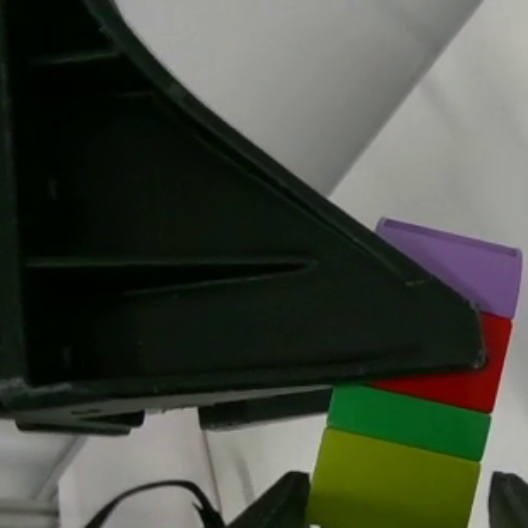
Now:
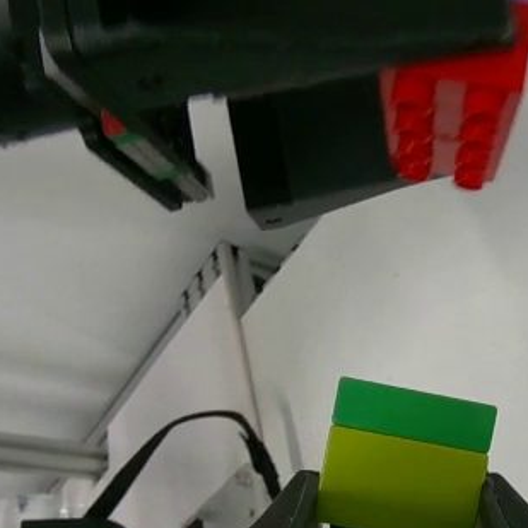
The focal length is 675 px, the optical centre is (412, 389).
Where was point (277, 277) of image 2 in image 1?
hidden
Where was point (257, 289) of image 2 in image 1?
hidden
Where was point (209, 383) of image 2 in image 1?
[162, 441]
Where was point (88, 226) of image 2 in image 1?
hidden
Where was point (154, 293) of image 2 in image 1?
hidden
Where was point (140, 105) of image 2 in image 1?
moved
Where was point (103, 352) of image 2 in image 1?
hidden
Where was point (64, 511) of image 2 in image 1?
out of view
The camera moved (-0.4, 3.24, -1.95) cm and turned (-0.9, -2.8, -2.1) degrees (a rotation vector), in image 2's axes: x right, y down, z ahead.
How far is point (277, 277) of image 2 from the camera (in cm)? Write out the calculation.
Same point in image 1: hidden, so can't triangulate
Depth ≈ 56.2 cm
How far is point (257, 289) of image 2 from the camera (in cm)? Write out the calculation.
Same point in image 1: hidden, so can't triangulate
Depth ≈ 65.4 cm
